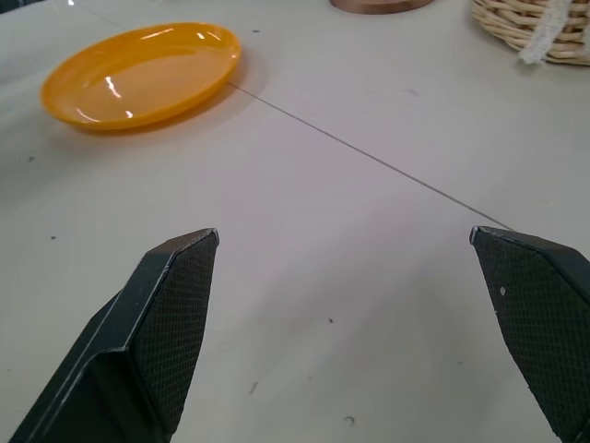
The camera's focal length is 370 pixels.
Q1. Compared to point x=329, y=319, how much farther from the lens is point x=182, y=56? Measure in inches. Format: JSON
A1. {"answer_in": 9.1}

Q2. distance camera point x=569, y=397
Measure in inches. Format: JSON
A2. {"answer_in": 2.6}

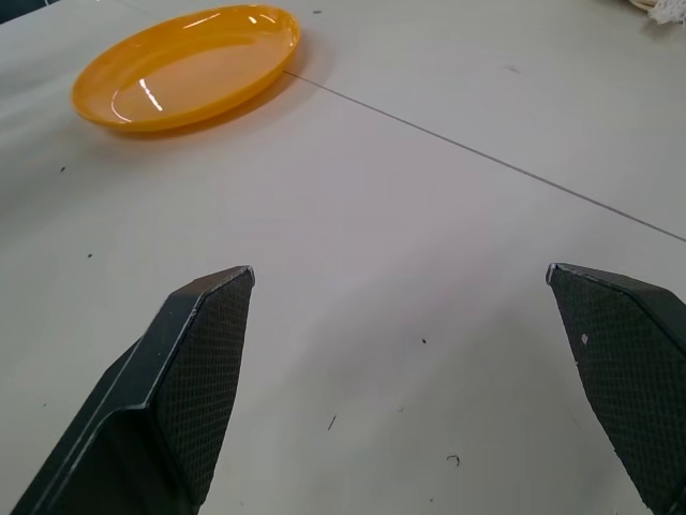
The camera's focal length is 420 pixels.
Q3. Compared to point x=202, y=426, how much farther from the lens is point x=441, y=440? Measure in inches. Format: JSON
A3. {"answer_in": 2.7}

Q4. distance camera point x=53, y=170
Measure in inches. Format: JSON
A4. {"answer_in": 12.2}

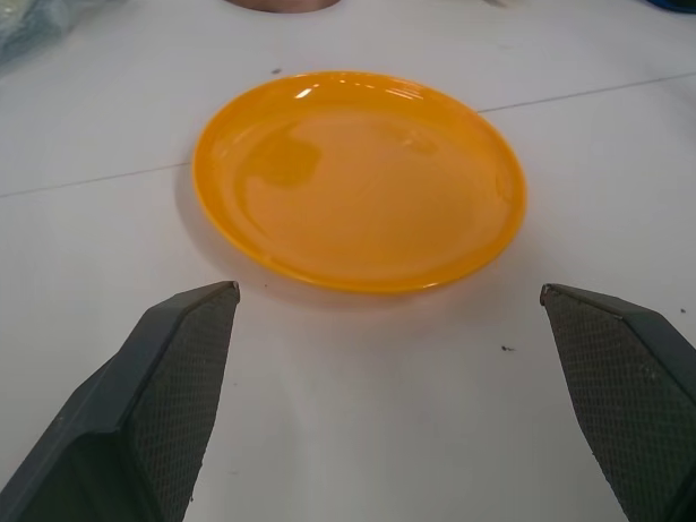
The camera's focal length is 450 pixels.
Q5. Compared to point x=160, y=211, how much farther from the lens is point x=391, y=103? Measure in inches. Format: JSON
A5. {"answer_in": 2.7}

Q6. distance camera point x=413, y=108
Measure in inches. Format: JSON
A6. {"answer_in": 13.0}

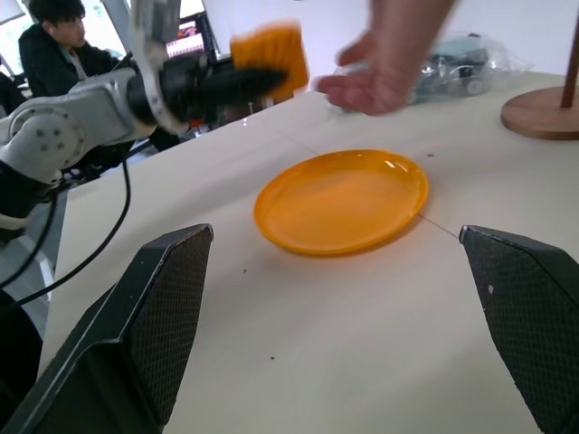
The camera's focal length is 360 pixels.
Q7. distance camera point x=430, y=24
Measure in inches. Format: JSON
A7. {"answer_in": 8.8}

